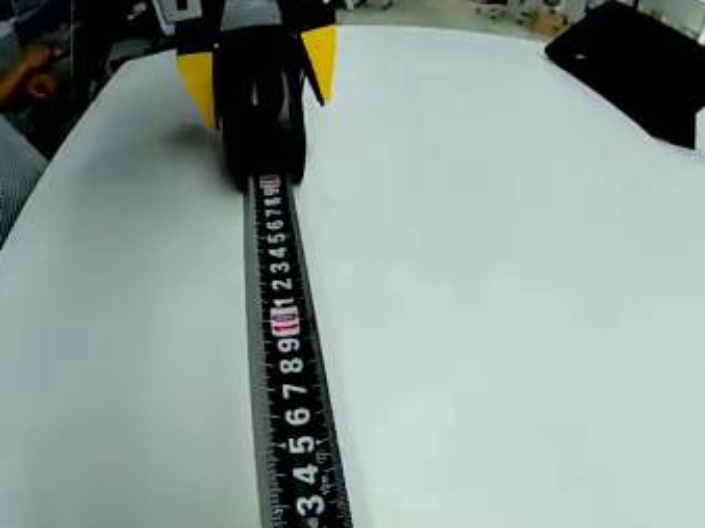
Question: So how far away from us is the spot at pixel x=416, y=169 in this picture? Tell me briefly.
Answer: The spot at pixel x=416, y=169 sits about 26.2 cm away.

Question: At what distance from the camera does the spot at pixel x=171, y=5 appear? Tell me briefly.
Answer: Close to 21.7 cm.

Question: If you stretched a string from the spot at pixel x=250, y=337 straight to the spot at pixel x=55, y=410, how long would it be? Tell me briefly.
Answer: That's roughly 9.1 cm.

